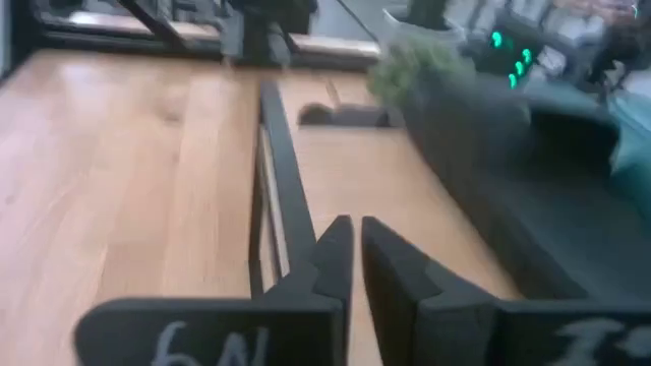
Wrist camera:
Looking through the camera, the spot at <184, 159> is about 40 centimeters away.
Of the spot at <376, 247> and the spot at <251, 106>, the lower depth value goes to the spot at <376, 247>.
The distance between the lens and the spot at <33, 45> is 53 centimeters.
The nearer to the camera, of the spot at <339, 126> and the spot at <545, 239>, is the spot at <545, 239>.
